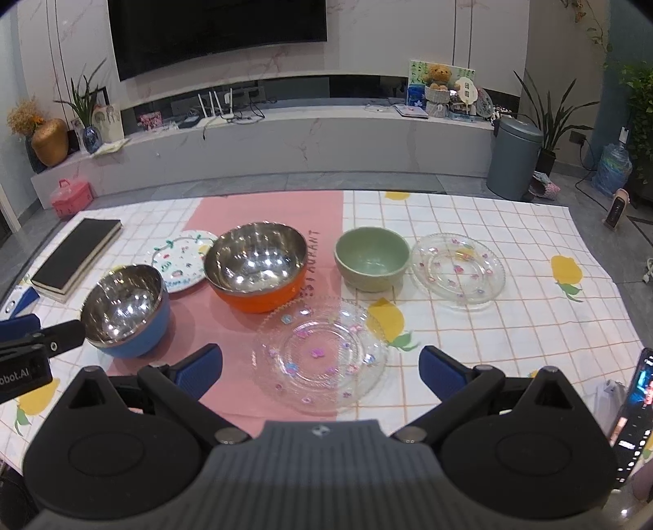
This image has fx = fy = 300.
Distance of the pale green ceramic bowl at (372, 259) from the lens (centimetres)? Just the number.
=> 42.7
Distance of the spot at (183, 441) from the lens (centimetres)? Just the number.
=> 5.1
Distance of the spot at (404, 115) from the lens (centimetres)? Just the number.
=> 137.2
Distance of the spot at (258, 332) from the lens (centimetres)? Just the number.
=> 36.5
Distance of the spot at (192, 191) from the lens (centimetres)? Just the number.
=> 151.3
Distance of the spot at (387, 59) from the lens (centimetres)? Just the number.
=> 131.7
